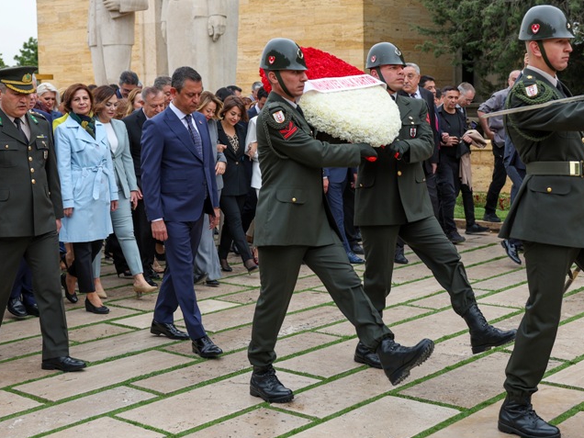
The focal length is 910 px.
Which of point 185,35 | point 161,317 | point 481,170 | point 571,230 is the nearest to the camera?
point 571,230

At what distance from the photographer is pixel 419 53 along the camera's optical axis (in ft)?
63.2

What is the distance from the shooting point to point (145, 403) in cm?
488

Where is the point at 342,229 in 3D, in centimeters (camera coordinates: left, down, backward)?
(-50, 10, -905)

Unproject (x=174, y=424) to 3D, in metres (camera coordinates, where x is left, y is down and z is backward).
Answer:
(0.57, 1.01, -4.53)

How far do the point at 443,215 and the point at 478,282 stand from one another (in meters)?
2.32

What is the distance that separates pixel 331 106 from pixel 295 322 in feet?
7.66

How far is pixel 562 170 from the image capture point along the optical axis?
4.20 metres

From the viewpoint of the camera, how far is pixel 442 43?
1815 centimetres

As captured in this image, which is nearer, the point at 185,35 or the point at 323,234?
the point at 323,234

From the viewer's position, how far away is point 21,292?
24.8 feet

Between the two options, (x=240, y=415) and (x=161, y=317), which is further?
(x=161, y=317)

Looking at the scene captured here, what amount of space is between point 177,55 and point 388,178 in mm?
7276

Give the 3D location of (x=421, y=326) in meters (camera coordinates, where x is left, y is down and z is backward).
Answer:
(-0.91, 0.76, -6.47)

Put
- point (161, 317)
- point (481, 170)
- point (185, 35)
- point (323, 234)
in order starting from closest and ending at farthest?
point (323, 234)
point (161, 317)
point (185, 35)
point (481, 170)

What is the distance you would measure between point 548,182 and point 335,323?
2.73 m

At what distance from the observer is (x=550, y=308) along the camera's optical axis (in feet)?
13.6

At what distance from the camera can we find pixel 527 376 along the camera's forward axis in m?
4.17

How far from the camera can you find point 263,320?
4847 millimetres

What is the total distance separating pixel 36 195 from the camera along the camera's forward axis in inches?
223

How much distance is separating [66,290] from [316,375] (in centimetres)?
318

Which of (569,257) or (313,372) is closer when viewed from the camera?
(569,257)

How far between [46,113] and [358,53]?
10.8 m
